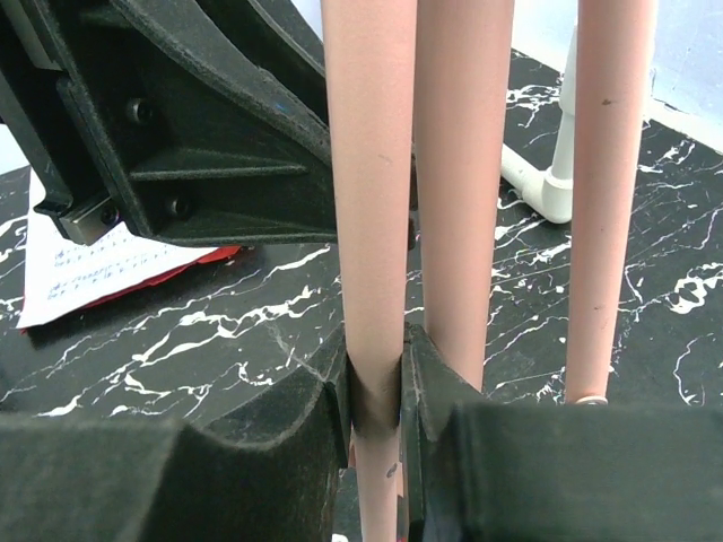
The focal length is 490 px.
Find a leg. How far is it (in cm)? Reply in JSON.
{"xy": [367, 25], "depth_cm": 6.9}
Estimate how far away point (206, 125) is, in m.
0.128
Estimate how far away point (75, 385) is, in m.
0.367
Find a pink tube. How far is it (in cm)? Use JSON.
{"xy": [463, 40], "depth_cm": 8.8}
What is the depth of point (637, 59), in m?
0.095
